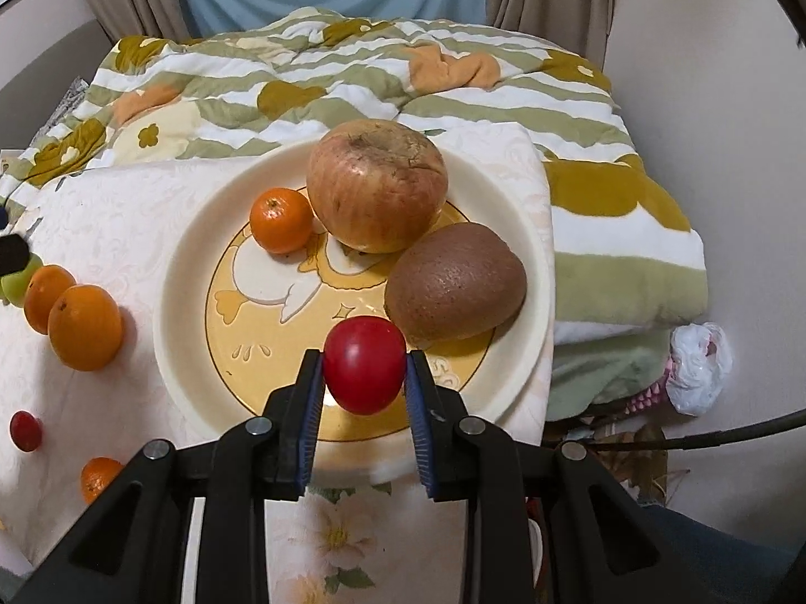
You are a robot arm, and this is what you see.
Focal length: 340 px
<question>Is the claim 'the small mandarin at (281, 220) is nearer the camera than the small red fruit at (364, 363)' false?</question>
<answer>yes</answer>
<question>If a marble started at the small mandarin at (281, 220) and rolled straight toward the right edge of the photo, would it cross the photo's centre line?</question>
<answer>yes</answer>
<question>A horizontal scan of the image sees the kiwi before the small mandarin at (281, 220). At which edge, right or left, does the scan finish?</question>
<answer>left</answer>
<question>If this scene were split into depth-ordered layers for compositing, would the layer for the small red fruit at (364, 363) sit above the layer for the small mandarin at (281, 220)?</question>
<answer>yes</answer>
